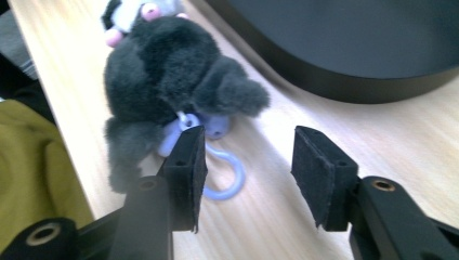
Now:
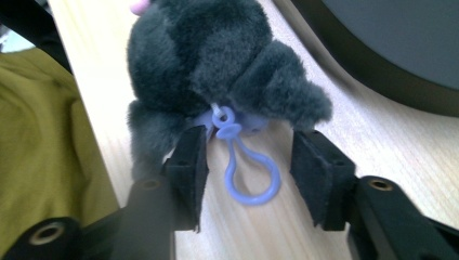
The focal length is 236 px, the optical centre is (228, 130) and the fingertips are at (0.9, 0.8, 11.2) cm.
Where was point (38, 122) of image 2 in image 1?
[9, 165]
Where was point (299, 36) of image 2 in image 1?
[247, 59]
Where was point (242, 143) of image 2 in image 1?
[208, 145]
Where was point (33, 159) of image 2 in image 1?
[0, 203]
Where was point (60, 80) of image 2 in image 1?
[33, 125]
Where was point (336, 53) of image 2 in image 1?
[276, 67]
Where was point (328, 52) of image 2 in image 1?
[271, 67]
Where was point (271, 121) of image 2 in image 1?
[230, 124]
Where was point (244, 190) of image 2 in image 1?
[213, 186]
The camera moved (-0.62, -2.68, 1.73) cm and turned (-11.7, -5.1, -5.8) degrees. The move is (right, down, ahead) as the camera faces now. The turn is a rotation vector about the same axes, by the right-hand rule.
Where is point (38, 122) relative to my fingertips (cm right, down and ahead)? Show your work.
In image 1: (9, 165)
Lens distortion: small
Corrected for the turn = (9, 165) rotated by (11.7, 5.1, 5.8) degrees = (45, 96)
Disparity in y = 96 - 122 = -26 px
Pixels from centre = 96 - 130 = -34 px
Depth = (focal length × move down - pixels from centre × move ahead) / disparity = (236 × (-2.68) - (-34) × 1.73) / (-26) = (-632.48 - (-58.82)) / (-26) = -573.66 / (-26) = 22.1 cm
Right of the camera ≈ -18.1 cm
Down from the camera ≈ -0.7 cm
Offset = (right, down, depth) - fingertips = (-18.1, -0.7, 22.1) - (0.9, 0.8, 11.2) = (-19.0, -1.5, 10.9) cm
Would the fingertips close on that exact spot? no
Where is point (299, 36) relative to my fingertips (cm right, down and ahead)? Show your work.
In image 1: (247, 59)
Lens distortion: small
Corrected for the turn = (247, 59) rotated by (11.7, 5.1, 5.8) degrees = (282, 5)
Disparity in y = 5 - 36 = -31 px
Pixels from centre = 5 - 130 = -125 px
Depth = (focal length × move down - pixels from centre × move ahead) / disparity = (236 × (-2.68) - (-125) × 1.73) / (-31) = (-632.48 - (-216.25)) / (-31) = -416.23 / (-31) = 13.4 cm
Right of the camera = (x - centre x) × depth / focal length = (299 - 228) × 13.4 / 236 = 4.0 cm
Down from the camera = (y - centre y) × depth / focal length = (36 - 130) × 13.4 / 236 = -5.3 cm
Offset = (right, down, depth) - fingertips = (4.0, -5.3, 13.4) - (0.9, 0.8, 11.2) = (3.1, -6.1, 2.2) cm
Would the fingertips close on that exact spot? no
